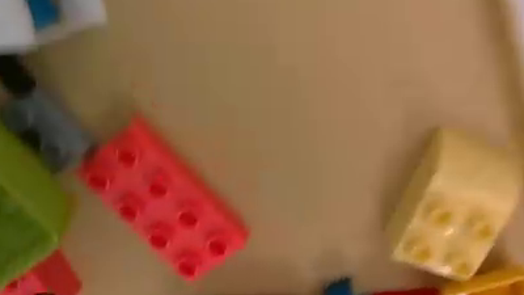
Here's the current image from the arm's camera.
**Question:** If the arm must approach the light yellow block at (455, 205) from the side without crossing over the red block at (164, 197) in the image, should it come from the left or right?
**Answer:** right

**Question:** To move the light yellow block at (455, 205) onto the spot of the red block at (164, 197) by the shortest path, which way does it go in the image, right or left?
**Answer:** left

